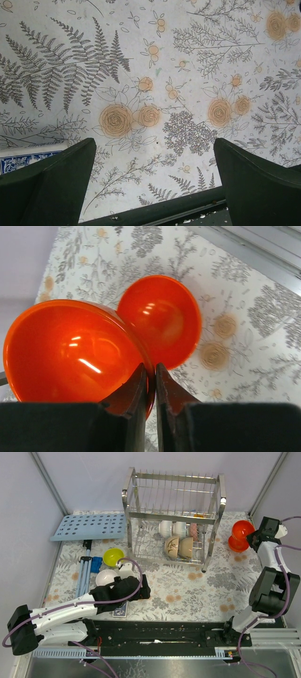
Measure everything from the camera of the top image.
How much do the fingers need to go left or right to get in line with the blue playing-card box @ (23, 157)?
12.9 cm to the left.

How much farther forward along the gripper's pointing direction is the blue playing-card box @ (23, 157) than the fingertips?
1.2 cm.

